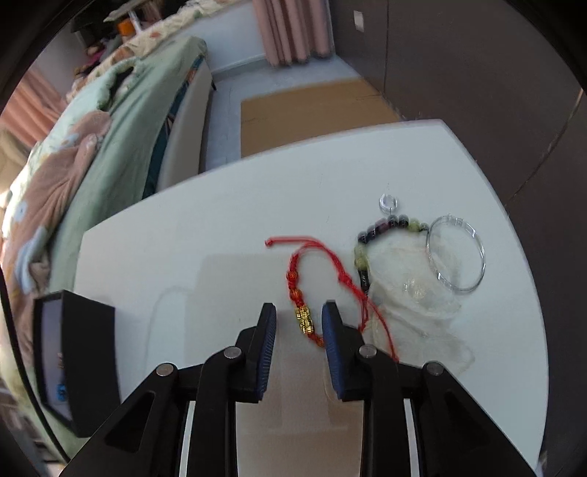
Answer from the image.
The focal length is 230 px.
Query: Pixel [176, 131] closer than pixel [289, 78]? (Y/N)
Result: Y
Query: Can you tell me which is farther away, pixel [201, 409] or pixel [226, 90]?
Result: Pixel [226, 90]
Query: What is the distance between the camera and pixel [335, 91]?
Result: 87.6 centimeters
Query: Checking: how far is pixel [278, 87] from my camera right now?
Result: 96.8 centimeters
